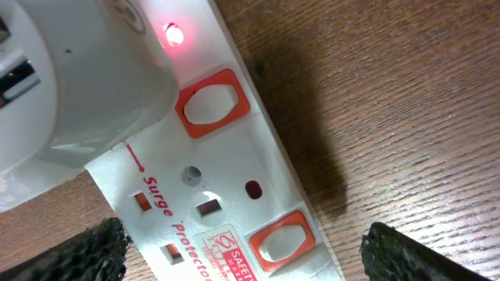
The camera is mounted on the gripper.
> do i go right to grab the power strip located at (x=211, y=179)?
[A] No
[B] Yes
[A] No
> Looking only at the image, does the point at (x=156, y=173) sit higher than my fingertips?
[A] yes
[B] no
[A] yes
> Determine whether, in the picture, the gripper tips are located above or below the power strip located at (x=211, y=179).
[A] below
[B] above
[A] below
